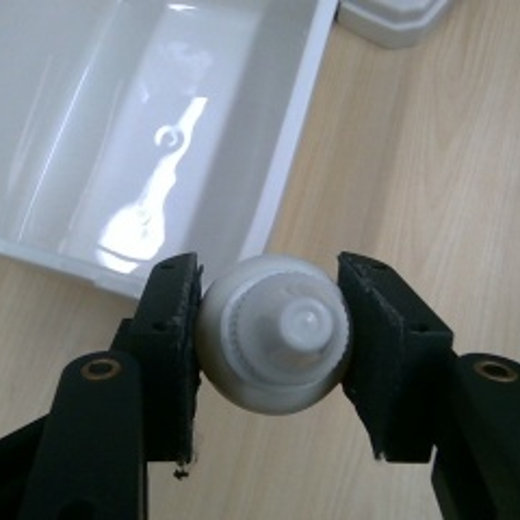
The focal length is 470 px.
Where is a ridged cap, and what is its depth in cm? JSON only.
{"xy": [278, 330], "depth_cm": 7.9}
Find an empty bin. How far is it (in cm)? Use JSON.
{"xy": [40, 120], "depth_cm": 31.8}
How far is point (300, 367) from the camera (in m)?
0.08
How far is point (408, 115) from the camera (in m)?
0.31
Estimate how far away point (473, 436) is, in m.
0.06
